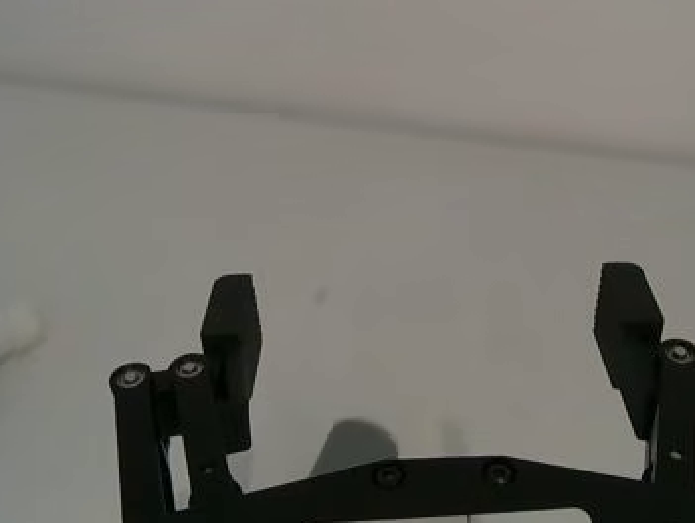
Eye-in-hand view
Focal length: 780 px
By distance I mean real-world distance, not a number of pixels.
[request] What's the straight distance from the spot at column 654, row 107 over to the spot at column 76, row 476? Round it.
[reply] roughly 36 cm
[request] Relative to the camera, is the spot at column 64, row 234 farther off than the spot at column 200, row 145? Answer yes or no.
[reply] no
[request] Can you tell how far the spot at column 654, row 107 is from the camera? Round it.
[reply] roughly 44 cm
[request] The spot at column 553, row 88 or the spot at column 76, row 476: which one is farther away from the camera?
[reply] the spot at column 553, row 88
[request] For this image, determine the depth of the spot at column 2, row 315. Round it.
[reply] roughly 37 cm
[request] Depth to the spot at column 515, row 504, please. Round it.
[reply] roughly 11 cm
[request] Now find how far the spot at column 64, row 234 is from the spot at column 2, row 315. Round it.
[reply] roughly 7 cm
[request] In three-dimensional space, how far apart are the spot at column 200, row 145 and the spot at column 553, row 88? Round it.
[reply] roughly 22 cm
